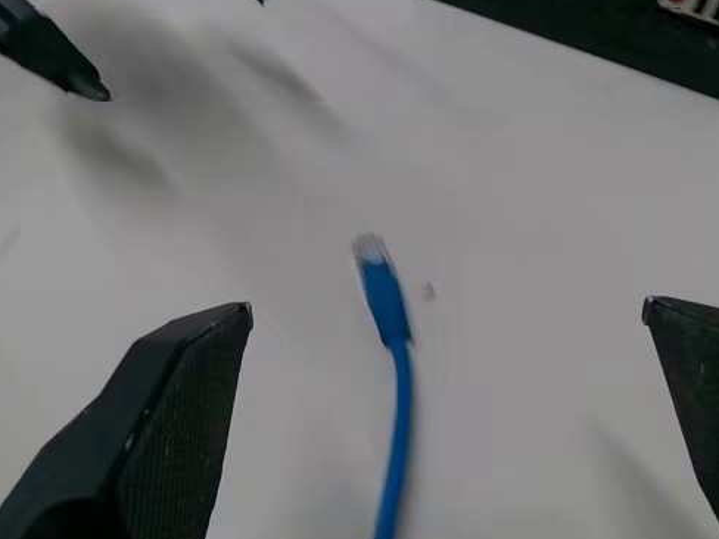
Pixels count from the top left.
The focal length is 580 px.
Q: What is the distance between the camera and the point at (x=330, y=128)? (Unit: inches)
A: 9.8 inches
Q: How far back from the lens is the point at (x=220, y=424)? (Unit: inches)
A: 3.5 inches
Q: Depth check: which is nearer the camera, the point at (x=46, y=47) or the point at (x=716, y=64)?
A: the point at (x=46, y=47)
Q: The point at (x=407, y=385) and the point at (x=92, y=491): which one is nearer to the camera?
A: the point at (x=92, y=491)
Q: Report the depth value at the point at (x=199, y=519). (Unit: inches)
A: 3.1 inches
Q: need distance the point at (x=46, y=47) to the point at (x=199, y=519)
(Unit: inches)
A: 6.8 inches
